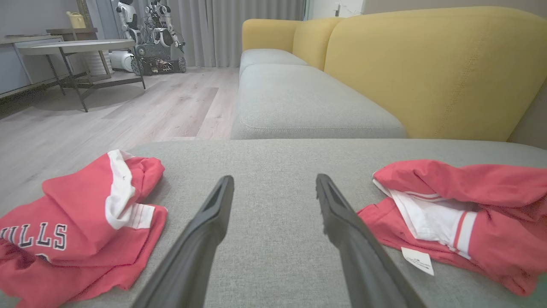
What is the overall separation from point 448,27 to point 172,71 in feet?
10.151

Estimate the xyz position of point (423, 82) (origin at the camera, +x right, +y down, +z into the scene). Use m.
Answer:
(0.470, -0.253, 0.641)

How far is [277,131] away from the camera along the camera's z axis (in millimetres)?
602

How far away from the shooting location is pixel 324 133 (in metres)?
0.617

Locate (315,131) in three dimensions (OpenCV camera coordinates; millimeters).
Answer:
(122, -93, 613)

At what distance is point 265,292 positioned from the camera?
0.610 feet

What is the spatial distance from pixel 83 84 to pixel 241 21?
7.543ft

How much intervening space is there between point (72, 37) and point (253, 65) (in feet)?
6.618

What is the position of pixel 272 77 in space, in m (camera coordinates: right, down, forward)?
(-0.008, -0.430, 1.041)

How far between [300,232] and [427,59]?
714mm

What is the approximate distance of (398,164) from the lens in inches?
10.93

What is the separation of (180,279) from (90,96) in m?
2.569

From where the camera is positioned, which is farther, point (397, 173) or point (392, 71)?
point (392, 71)

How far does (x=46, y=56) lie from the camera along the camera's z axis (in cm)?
174.3

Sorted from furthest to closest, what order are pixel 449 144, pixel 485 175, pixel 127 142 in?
pixel 127 142, pixel 449 144, pixel 485 175

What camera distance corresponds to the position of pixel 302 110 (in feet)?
2.167

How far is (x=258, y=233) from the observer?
23.7 cm

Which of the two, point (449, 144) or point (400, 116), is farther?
point (400, 116)

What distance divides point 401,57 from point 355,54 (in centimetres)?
38.9

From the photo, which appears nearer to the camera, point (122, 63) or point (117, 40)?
point (117, 40)

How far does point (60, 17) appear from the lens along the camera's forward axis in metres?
2.166

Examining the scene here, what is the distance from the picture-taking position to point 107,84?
1.859m

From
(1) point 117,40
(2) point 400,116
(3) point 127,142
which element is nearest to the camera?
(2) point 400,116
